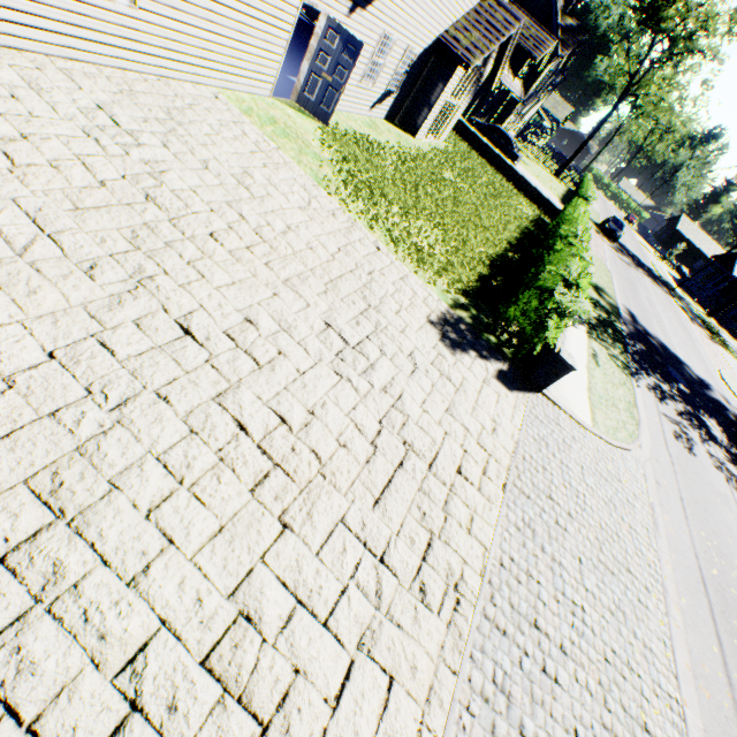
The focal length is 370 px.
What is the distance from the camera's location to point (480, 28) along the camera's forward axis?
14.4 metres

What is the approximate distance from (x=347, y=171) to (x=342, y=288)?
505 cm

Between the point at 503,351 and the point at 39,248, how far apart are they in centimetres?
800

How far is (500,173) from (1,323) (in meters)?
26.2

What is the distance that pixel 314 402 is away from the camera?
4.61 meters

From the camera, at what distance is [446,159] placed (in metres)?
17.2

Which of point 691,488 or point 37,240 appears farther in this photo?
point 691,488

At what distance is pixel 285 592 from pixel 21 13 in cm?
856

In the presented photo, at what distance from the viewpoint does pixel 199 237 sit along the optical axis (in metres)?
5.28

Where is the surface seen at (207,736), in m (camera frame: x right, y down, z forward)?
(-1.07, 2.45, 2.46)

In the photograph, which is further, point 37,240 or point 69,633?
point 37,240

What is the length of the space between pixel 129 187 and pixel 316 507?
5.02 meters

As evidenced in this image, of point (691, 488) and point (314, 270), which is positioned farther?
point (691, 488)

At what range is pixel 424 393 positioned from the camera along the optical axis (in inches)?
233

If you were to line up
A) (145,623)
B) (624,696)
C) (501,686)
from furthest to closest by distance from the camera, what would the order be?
1. (624,696)
2. (501,686)
3. (145,623)

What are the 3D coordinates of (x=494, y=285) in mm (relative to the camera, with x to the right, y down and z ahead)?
(3630, -2404, 10609)

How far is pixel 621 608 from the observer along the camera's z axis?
5250 millimetres

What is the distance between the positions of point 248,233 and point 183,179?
132 centimetres

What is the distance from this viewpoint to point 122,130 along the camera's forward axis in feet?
19.0

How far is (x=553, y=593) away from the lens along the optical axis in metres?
4.77

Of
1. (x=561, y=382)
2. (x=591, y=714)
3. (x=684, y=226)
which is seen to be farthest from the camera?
(x=684, y=226)

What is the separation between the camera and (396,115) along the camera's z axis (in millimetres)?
16203

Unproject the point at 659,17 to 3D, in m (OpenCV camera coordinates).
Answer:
(27.30, -32.92, 34.59)
